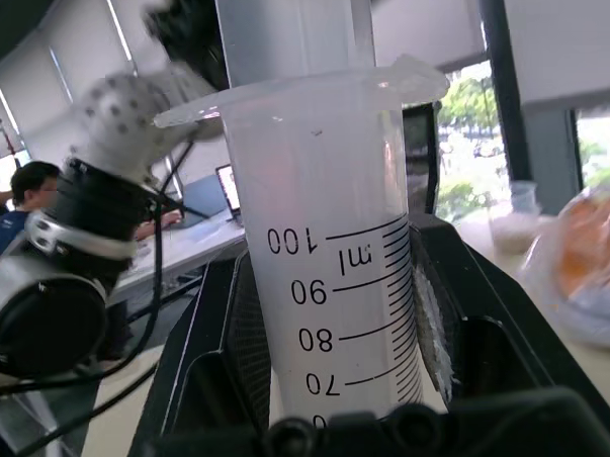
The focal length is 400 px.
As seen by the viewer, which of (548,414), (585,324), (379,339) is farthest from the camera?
(585,324)

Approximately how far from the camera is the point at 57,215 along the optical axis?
9.86 inches

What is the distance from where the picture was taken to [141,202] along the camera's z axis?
10.54 inches

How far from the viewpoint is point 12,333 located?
22.1 cm

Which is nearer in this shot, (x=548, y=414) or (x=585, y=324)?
(x=548, y=414)

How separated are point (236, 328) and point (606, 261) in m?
0.40

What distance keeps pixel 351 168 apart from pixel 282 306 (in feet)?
0.10

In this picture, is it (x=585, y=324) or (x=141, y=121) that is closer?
(x=141, y=121)

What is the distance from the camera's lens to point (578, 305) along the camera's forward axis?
35.4 centimetres

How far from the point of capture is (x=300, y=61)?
7.2 cm

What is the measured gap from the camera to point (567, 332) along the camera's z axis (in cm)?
35.5

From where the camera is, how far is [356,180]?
7.0 cm

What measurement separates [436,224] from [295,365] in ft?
0.13

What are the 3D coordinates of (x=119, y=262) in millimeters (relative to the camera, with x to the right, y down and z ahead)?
(-126, 23, 269)

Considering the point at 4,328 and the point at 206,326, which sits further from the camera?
the point at 4,328

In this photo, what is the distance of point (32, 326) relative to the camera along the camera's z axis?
22.6 cm

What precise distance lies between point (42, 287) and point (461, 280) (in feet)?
0.79

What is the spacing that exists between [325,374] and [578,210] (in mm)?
443

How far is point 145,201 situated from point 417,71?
0.777 feet

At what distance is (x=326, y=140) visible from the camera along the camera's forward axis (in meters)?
0.07

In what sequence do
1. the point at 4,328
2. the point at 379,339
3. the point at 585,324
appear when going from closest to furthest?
the point at 379,339 < the point at 4,328 < the point at 585,324

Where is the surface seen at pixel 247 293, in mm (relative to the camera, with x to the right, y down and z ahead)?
(-11, 13, 78)

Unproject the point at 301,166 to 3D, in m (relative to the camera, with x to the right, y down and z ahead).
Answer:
(-0.001, -0.011, 0.070)
